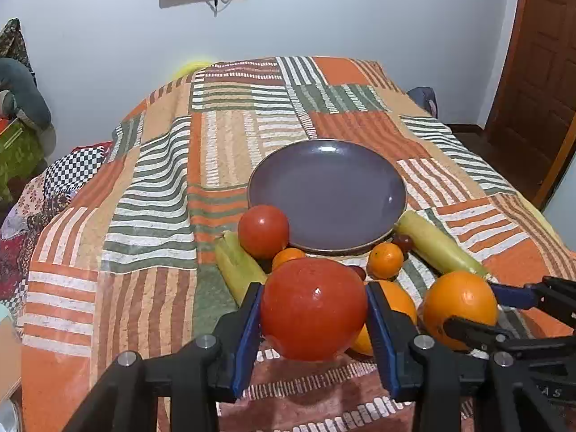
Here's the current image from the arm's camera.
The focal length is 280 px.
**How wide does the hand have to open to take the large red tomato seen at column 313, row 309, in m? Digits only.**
0.040

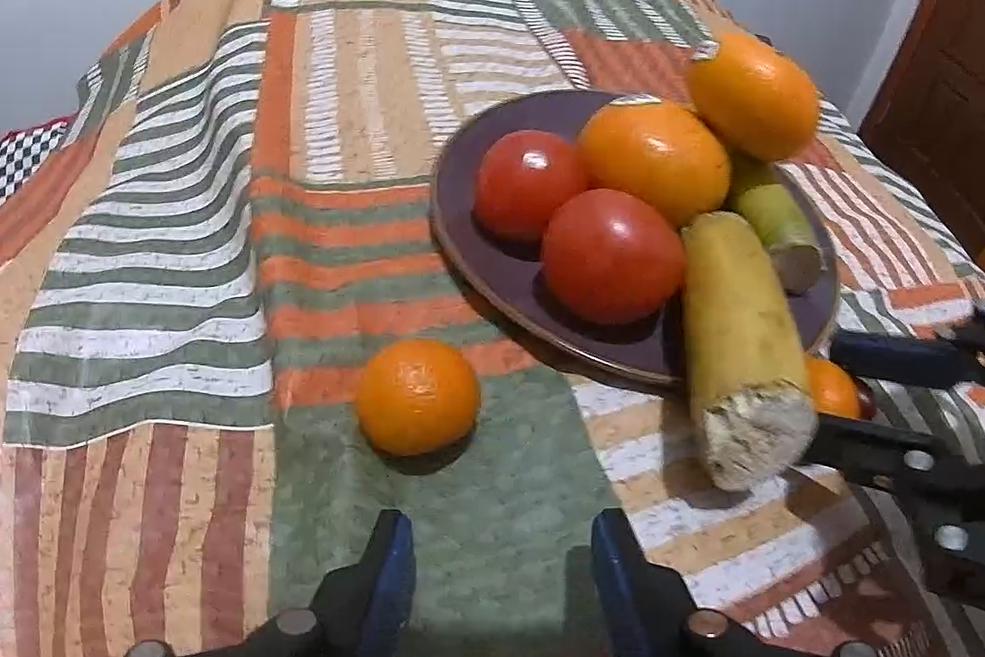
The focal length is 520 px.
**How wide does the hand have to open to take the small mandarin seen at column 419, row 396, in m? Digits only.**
0.036

